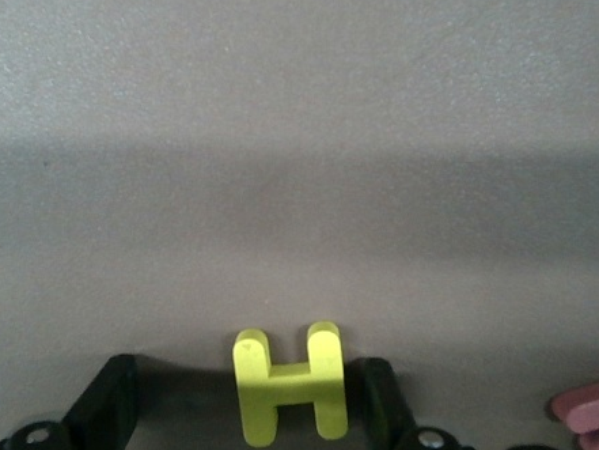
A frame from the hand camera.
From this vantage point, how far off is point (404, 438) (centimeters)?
I'd estimate 11.7 centimeters.
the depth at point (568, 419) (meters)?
Point (568, 419) sits about 0.151 meters away.
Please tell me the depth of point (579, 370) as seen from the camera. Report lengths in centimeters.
That's 15.6 centimeters.
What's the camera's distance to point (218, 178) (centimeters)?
14.2 centimeters from the camera.
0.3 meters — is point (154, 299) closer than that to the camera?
yes
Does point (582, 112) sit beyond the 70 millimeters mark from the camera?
yes
